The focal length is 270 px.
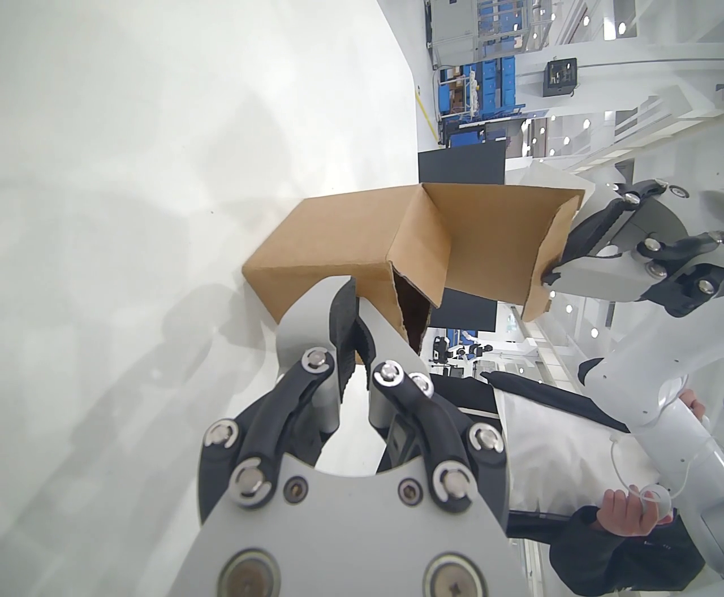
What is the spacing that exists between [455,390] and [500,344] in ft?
21.866

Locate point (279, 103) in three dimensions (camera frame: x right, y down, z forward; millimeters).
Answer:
(-47, -127, 168)

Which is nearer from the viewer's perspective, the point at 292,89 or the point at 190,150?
the point at 190,150

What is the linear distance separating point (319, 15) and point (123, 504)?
331 millimetres

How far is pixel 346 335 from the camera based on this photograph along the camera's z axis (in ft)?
0.360

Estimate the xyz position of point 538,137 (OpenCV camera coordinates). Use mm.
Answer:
(4648, -4131, 6472)

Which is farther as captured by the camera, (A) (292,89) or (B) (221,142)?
(A) (292,89)

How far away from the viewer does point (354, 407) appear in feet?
0.964

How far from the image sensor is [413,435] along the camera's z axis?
74 mm

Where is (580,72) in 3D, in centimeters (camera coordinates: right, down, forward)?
(475.0, -482.9, 508.6)

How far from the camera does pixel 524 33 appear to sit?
14.333ft

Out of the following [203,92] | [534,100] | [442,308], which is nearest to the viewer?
[203,92]

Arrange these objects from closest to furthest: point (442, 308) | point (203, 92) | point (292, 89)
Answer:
point (203, 92), point (292, 89), point (442, 308)

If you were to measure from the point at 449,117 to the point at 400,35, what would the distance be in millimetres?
3559

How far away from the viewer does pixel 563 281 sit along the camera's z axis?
140mm

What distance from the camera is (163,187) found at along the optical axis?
10.6cm

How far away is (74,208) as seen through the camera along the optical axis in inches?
3.13

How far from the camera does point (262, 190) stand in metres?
0.158

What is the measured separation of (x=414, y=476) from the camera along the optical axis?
62 mm

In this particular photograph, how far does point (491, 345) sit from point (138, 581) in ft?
24.306

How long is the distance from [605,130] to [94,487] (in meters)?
9.243

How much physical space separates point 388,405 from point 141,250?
0.105m

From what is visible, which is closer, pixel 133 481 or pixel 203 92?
pixel 133 481
